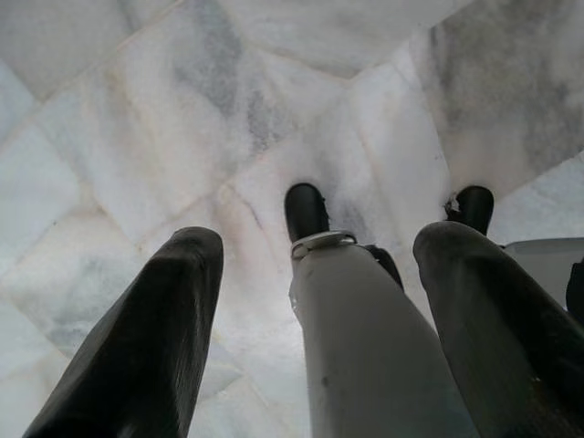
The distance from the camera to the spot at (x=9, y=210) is 63.9 cm.
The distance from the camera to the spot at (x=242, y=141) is 61.5 cm.
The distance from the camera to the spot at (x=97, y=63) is 59.0 cm.
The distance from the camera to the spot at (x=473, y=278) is 7.5 cm.
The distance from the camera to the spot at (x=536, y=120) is 60.6 cm.
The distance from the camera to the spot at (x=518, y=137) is 61.1 cm.
